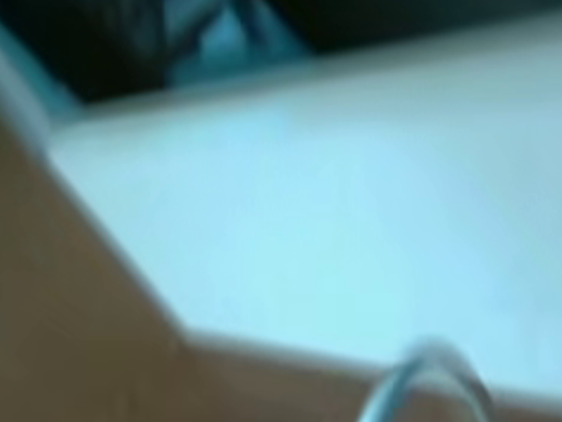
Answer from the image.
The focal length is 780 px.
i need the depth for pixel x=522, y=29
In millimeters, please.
562mm
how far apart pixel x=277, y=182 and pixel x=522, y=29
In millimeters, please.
301mm
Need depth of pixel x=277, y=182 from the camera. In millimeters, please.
782mm
